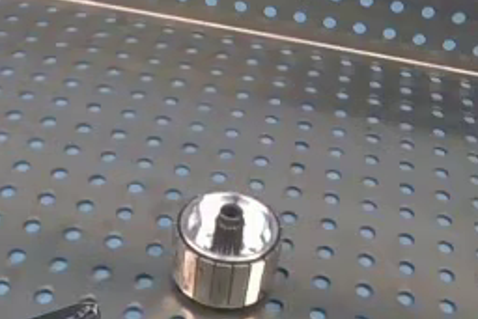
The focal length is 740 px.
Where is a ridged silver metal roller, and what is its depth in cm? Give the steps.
Position in the image: (228, 235)
Opposite edges: (176, 250), (279, 250)
Apparent span = 279 - 176 = 103 px
Real span ≈ 3.4 cm
Distance = focal length * real span / apparent span = 740 * 3.4 / 103 = 24.4 cm
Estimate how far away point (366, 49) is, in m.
0.398
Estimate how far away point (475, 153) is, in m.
0.349
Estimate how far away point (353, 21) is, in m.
0.385
